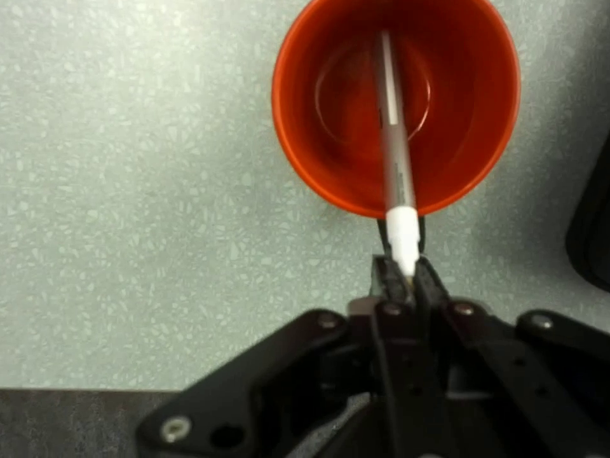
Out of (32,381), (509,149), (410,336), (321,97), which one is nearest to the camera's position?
(410,336)

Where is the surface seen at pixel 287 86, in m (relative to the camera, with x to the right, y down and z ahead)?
(-0.006, -0.054, 0.175)

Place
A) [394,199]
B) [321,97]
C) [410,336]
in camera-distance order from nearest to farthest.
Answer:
[410,336] → [394,199] → [321,97]

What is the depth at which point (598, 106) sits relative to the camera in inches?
9.74

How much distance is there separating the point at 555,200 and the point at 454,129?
100 mm

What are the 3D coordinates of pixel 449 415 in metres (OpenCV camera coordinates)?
(0.025, 0.033, 0.081)

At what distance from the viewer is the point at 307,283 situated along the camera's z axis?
0.924 feet

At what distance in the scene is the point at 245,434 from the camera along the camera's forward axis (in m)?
0.086

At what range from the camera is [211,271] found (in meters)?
0.281

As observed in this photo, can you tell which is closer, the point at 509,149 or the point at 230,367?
the point at 230,367

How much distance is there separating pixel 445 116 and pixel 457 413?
157 millimetres

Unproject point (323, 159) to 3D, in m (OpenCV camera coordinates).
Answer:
(0.008, -0.031, 0.209)

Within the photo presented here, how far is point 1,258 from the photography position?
28.2 cm

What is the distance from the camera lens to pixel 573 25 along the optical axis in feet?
0.777

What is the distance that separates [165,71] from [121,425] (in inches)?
46.01

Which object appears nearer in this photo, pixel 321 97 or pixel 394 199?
pixel 394 199

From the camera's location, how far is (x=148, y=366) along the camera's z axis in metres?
0.299

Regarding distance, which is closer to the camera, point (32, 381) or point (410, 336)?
point (410, 336)

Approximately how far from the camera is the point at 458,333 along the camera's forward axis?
116 mm

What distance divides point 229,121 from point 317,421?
0.181m

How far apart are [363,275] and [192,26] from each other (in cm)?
16.6

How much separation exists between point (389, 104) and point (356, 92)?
46 millimetres

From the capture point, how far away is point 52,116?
25.8 cm
